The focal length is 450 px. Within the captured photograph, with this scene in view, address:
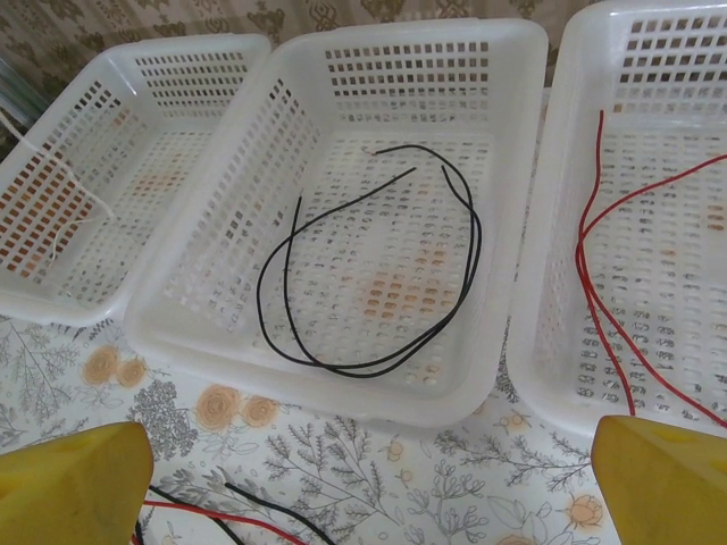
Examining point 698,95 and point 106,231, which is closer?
point 698,95

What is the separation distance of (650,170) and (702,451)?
0.38m

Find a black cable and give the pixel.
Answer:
[356,202]

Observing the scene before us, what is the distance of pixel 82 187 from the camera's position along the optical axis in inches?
20.84

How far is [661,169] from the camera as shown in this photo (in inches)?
14.94

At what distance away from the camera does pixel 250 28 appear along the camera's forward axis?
0.52 meters

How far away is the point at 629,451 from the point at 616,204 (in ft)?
1.12

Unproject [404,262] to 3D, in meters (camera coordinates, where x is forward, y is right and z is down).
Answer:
(0.400, 0.034, -0.008)

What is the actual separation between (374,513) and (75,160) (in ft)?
1.68

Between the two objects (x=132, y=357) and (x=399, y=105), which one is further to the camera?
(x=399, y=105)

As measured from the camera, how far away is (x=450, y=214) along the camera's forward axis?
16.31 inches

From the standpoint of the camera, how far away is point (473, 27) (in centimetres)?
38.6

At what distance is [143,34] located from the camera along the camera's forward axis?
570mm

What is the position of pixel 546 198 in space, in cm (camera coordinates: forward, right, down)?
(28.1, 11.5, -4.7)

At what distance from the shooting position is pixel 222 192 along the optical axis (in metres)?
0.39

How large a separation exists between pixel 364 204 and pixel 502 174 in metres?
0.14

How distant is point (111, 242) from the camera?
51.7cm

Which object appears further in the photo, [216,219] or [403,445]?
[216,219]
